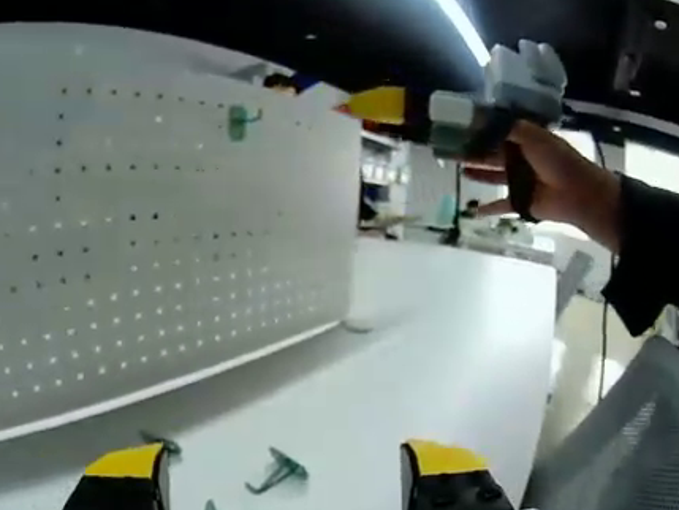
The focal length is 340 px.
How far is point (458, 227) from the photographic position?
7.318 feet

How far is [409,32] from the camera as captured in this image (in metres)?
2.972

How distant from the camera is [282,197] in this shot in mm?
450

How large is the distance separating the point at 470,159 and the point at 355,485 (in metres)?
0.303

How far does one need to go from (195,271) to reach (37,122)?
23.9 cm

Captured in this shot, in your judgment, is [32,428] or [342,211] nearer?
[32,428]

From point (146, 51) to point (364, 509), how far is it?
10.679 ft

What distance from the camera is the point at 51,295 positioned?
0.221 metres

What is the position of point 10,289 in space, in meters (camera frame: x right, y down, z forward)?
(-0.281, 0.021, 0.185)

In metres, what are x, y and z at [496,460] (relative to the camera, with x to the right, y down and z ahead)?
(0.170, 0.197, 0.269)

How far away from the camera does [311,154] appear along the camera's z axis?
1.586 ft

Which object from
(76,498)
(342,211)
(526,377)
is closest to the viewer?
(76,498)

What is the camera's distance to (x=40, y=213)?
8.08 inches

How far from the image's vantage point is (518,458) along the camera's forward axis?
26.8 centimetres

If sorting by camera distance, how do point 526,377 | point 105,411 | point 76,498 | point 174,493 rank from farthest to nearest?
point 526,377
point 105,411
point 174,493
point 76,498

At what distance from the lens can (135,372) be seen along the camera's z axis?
0.302 m

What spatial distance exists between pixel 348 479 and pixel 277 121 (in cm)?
42.0

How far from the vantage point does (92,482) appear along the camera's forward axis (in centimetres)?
5.8

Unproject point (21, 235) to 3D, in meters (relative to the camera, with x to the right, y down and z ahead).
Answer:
(-0.268, -0.027, 0.192)

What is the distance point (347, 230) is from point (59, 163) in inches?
17.92

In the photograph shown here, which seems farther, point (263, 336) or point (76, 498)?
point (263, 336)

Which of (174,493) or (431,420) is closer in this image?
(174,493)

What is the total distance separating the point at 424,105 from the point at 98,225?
0.994ft
